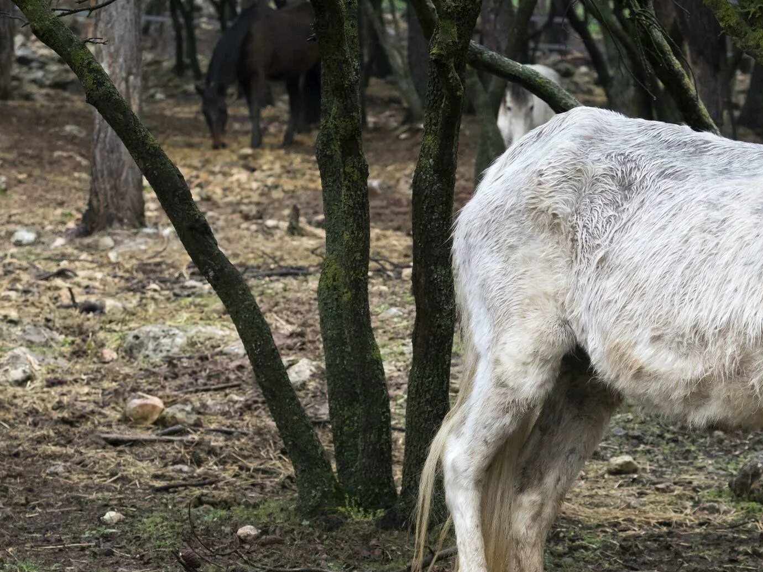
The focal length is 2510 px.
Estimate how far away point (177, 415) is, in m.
14.625
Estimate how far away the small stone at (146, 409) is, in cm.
1458.6
